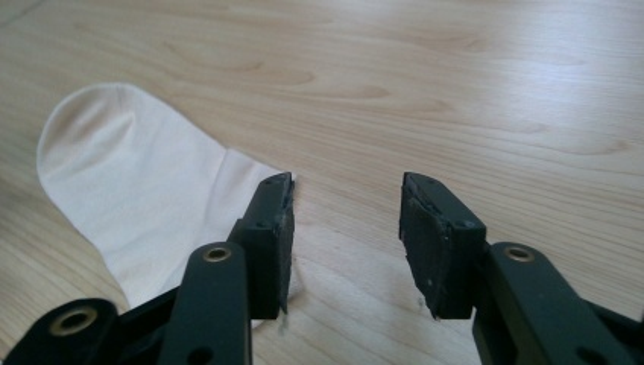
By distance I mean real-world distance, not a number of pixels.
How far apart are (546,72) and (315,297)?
17.7cm

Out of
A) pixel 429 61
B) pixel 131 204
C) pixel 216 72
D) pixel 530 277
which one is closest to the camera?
pixel 530 277

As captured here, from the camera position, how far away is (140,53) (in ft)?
0.860

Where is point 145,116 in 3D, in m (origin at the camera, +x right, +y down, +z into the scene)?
(-0.117, -0.044, 0.218)

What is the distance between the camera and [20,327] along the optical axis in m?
0.145

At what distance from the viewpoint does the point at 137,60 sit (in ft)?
0.847

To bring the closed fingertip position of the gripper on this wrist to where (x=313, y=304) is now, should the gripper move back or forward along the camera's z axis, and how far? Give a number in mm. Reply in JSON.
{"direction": "forward", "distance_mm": 22}

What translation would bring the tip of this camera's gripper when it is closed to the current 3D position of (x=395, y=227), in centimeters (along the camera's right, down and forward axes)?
(2.4, 1.4, 3.5)

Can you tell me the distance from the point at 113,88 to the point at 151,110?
1.80 inches

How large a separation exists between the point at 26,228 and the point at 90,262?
53 millimetres

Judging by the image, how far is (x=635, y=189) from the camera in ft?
0.462

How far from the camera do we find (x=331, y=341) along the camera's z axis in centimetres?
12.5

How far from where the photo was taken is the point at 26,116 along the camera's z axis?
238 mm

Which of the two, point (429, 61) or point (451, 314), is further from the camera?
point (429, 61)

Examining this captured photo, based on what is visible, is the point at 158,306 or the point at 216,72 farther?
the point at 216,72

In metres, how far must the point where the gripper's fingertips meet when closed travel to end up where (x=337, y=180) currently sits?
0.054

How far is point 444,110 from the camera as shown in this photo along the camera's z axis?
0.182m

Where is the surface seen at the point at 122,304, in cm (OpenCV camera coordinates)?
(-8.7, 5.3, 14.3)

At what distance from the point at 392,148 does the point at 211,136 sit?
10.6 centimetres

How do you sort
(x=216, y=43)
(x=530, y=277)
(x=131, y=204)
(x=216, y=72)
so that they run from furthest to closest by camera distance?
(x=216, y=43)
(x=216, y=72)
(x=131, y=204)
(x=530, y=277)

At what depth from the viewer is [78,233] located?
6.78 inches

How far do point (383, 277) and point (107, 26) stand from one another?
327mm

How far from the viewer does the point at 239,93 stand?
0.216 metres

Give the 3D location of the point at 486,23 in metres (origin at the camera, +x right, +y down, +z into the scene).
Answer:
(0.110, -0.106, 0.218)

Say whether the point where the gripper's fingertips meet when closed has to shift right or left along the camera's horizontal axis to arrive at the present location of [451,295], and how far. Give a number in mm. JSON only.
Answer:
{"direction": "right", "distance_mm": 21}

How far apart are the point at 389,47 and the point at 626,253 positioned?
0.165m
